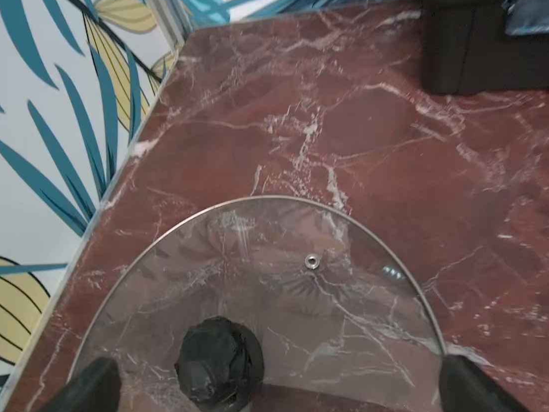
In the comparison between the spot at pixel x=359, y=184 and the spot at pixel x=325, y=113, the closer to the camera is the spot at pixel x=359, y=184.
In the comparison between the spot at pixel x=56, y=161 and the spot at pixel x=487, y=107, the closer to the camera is the spot at pixel x=487, y=107.
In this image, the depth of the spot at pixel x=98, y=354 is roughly 9.9 inches.
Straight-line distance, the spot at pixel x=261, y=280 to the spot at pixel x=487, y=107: 9.1 inches.
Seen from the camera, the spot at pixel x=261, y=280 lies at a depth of 9.8 inches.
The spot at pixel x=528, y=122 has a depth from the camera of 10.2 inches.
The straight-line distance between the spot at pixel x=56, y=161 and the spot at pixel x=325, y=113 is 10.9 inches.
